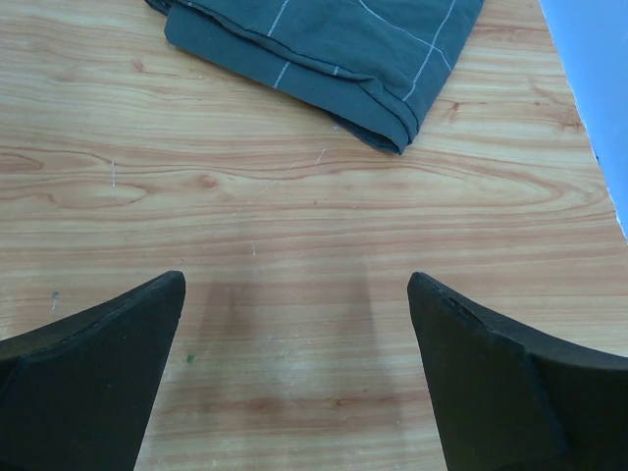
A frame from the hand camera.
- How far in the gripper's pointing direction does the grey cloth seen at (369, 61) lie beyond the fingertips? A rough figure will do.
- Looks like 5 inches.
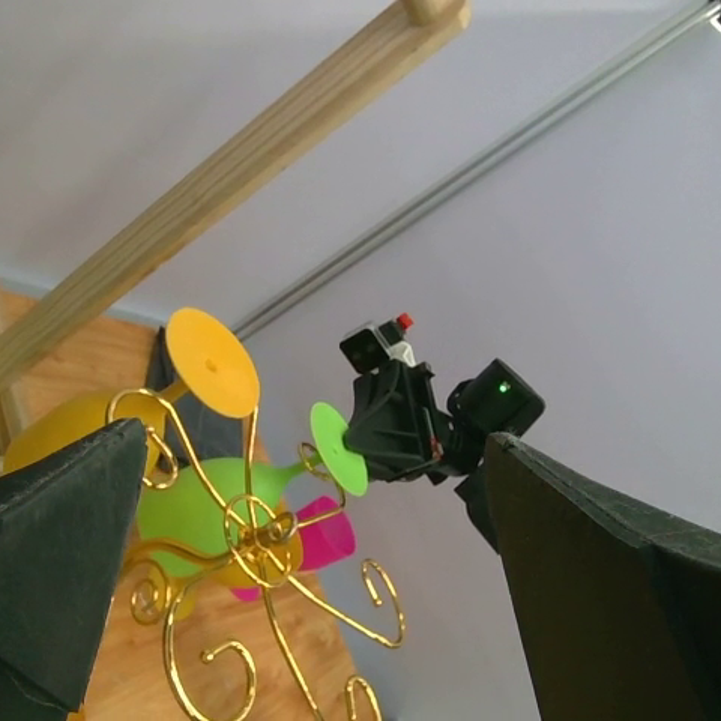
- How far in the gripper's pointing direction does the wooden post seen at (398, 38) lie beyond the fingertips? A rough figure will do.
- Looks like 14 inches.
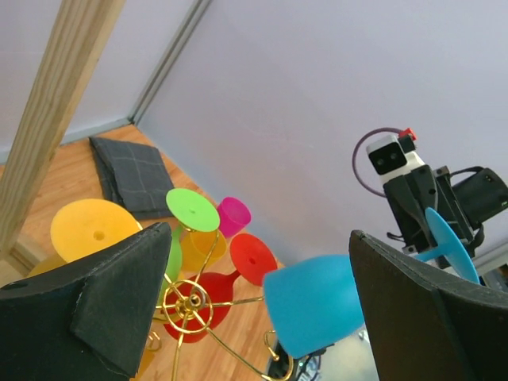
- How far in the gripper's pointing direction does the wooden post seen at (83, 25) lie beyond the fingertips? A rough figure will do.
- Looks like 9 inches.
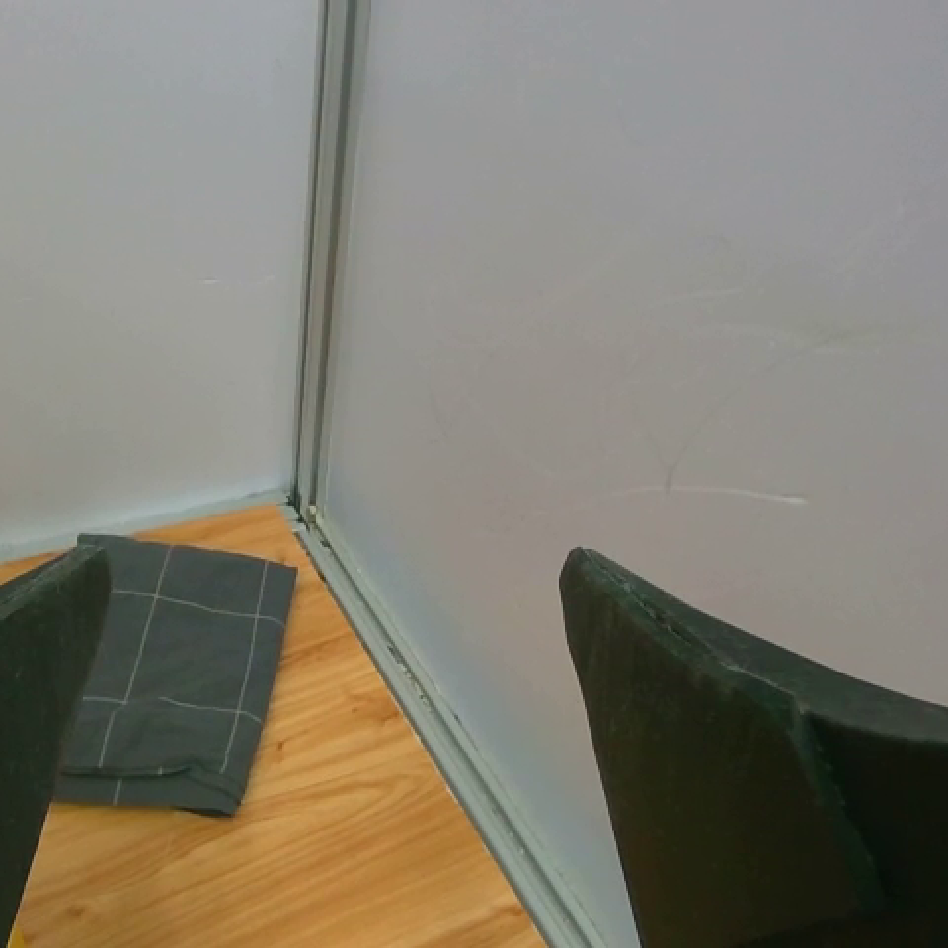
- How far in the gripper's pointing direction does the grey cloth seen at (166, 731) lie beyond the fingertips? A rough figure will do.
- Looks like 5 inches.
